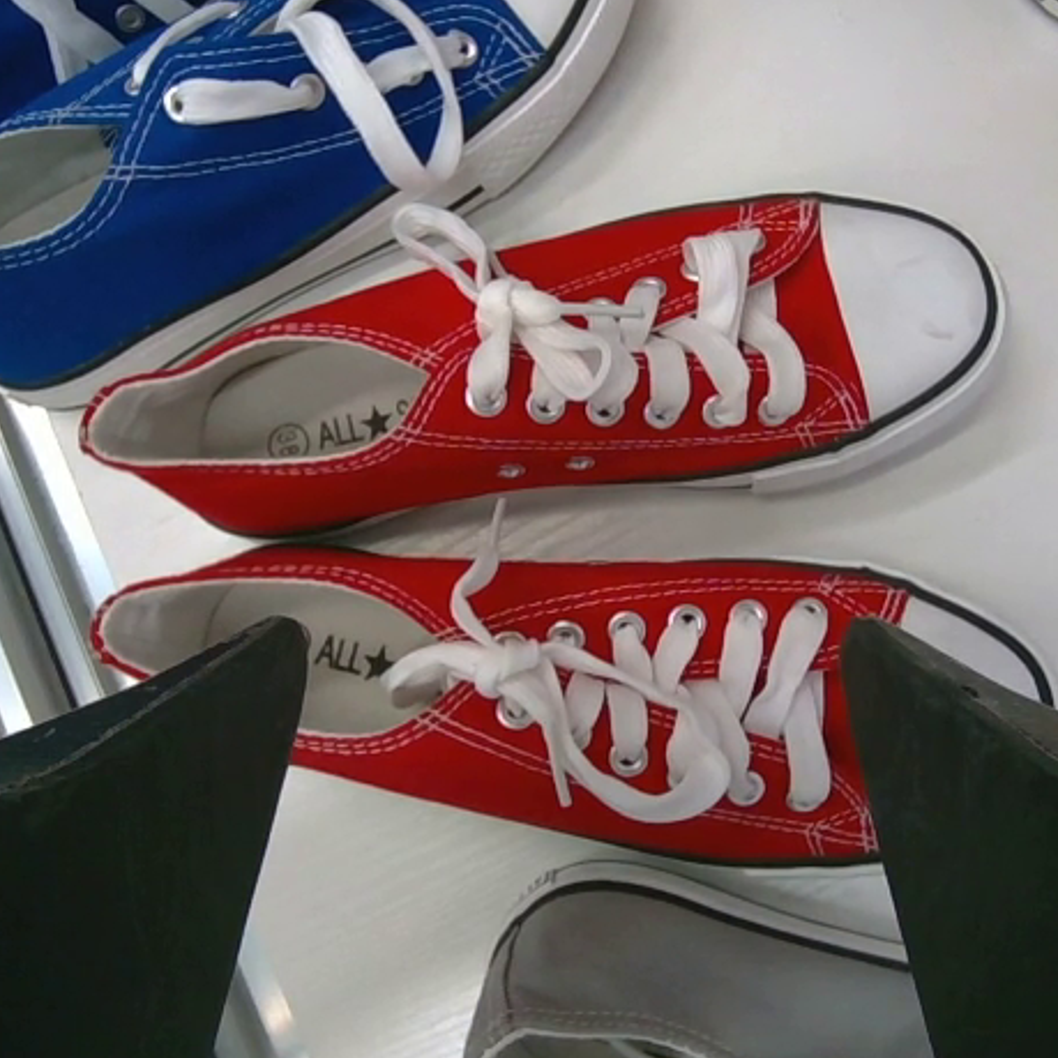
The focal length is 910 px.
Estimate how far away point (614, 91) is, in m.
0.307
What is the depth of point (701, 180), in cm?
30.1
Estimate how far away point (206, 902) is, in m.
0.111
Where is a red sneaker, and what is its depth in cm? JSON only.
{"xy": [780, 342], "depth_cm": 24.0}
